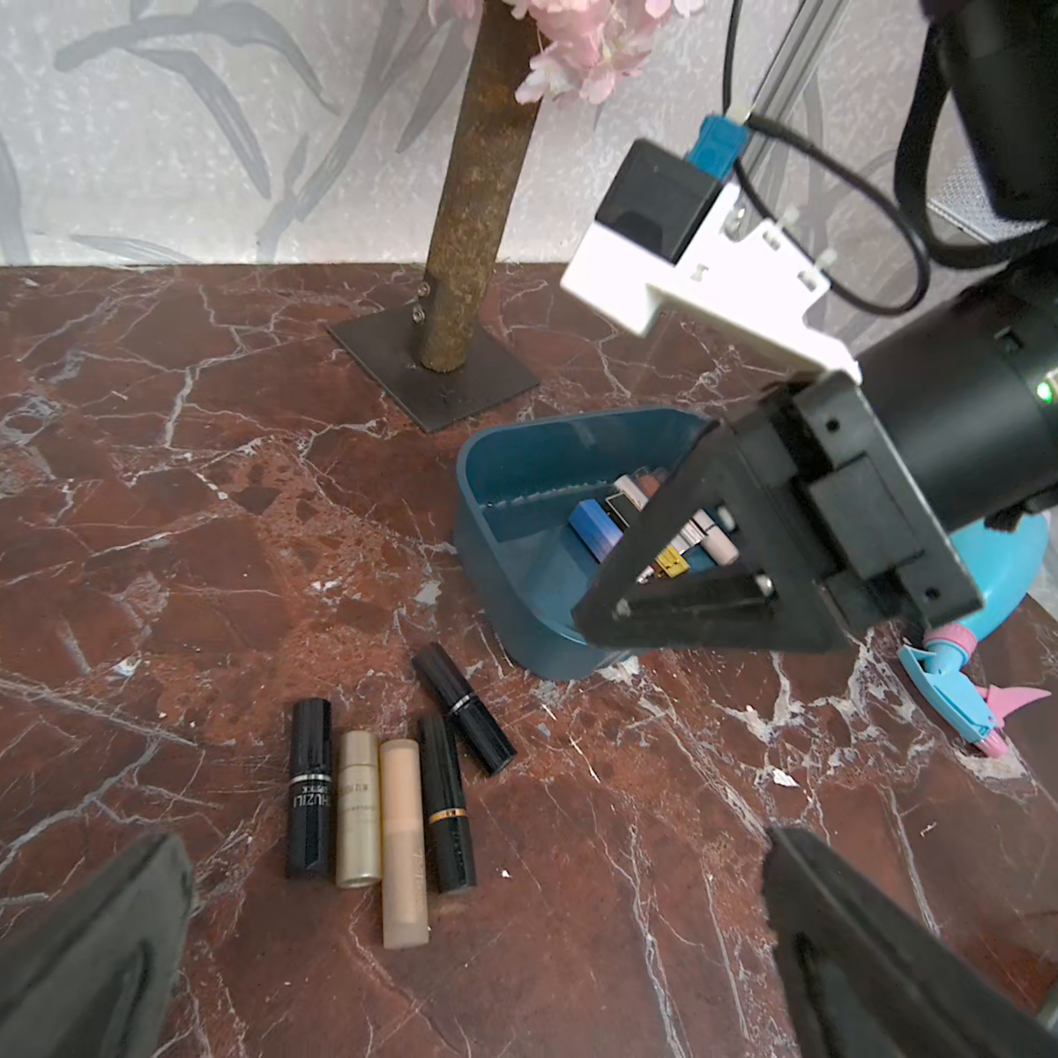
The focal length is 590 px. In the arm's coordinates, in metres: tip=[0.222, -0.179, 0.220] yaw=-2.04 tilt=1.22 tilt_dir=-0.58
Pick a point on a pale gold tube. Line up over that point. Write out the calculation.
Pale gold tube: pixel (361, 777)
Where the gripper would land: (333, 1007)
Offset right in the image ≈ 0.000 m
Offset up in the image ≈ 0.083 m
Image right, in the arm's axes = (cos(yaw), sin(yaw)) = (cos(-2.04), sin(-2.04)) = (-0.452, -0.892)
Image up, in the arm's axes = (-sin(yaw), cos(yaw)) = (0.892, -0.452)
Move = offset right × image right + offset up × image up = 0.000 × (-0.452, -0.892) + 0.083 × (0.892, -0.452) = (0.074, -0.038) m
Target = tip + move = (0.222, -0.179) + (0.074, -0.038) = (0.296, -0.217) m
Length of the move = √(0.074² + (-0.038)²) = 0.083 m
Already lined up (within 0.02 m)? 0.083 ≥ 0.02, so no
